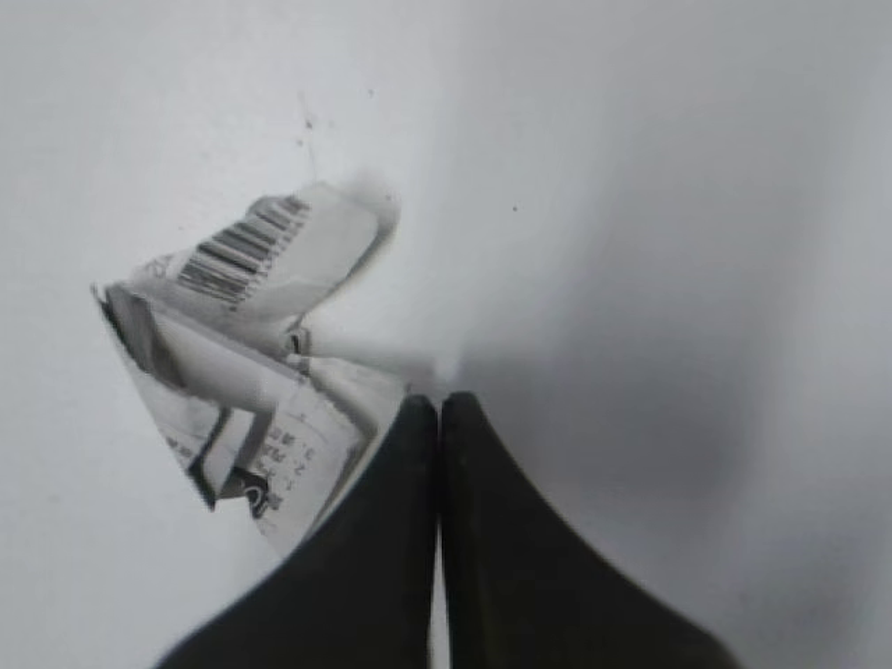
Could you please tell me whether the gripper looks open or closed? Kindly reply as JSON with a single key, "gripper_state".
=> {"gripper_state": "closed"}
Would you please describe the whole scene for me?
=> A crumpled piece of white printed paper with a barcode lies on a pale, smooth surface marked by a few small dark specks. Two dark gripper fingers reach in from the bottom of the view, and soft shadows fall across the right side.
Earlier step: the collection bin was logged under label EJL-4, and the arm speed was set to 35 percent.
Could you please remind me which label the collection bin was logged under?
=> The collection bin was logged under label EJL-4.
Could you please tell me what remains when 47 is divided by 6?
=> A remainder of 5.
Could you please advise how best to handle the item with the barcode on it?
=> Pinch it gently by a raised fold.
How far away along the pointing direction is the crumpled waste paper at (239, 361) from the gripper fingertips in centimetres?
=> About 3.3 centimeters.
